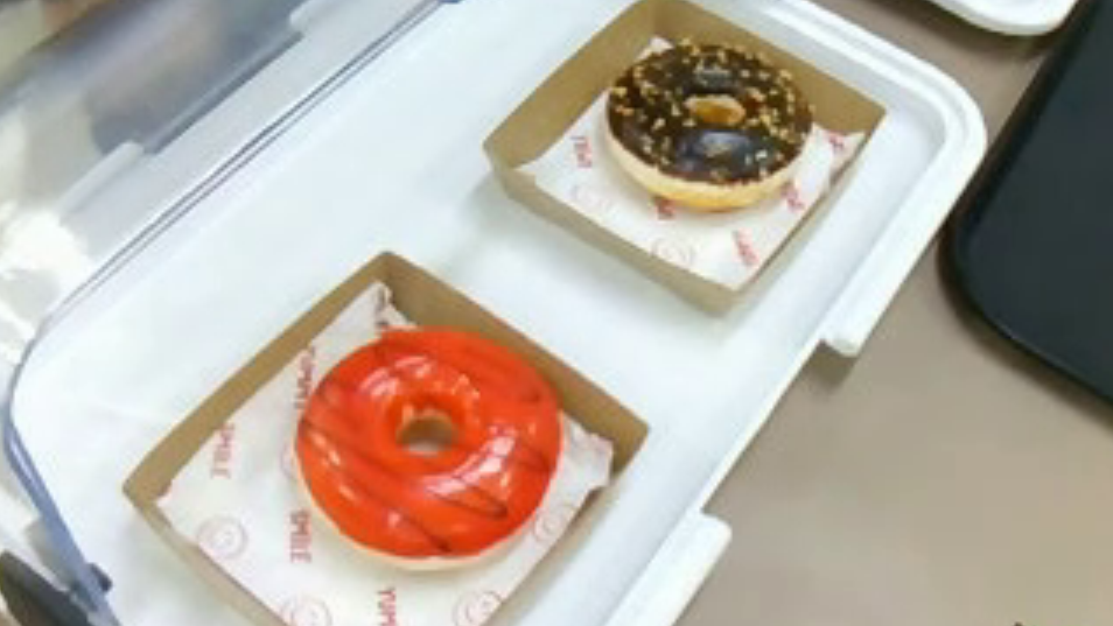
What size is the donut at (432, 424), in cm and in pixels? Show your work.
Physical span ≈ 8.9 cm
Edge pixels: (317, 390), (542, 502)
Span in the image = √((542 − 317)² + (502 − 390)²) = 251 px
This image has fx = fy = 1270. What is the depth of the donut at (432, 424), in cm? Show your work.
Distance from the camera = focal length × physical span ÷ span in the image = 1270 × 8.9 ÷ 251 = 45.0 cm
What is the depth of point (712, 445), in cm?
47.8
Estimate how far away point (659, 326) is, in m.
0.513
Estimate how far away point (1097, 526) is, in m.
0.492
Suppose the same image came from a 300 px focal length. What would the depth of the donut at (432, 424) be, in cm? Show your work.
Distance from the camera = focal length × physical span ÷ span in the image = 300 × 8.9 ÷ 251 = 10.6 cm
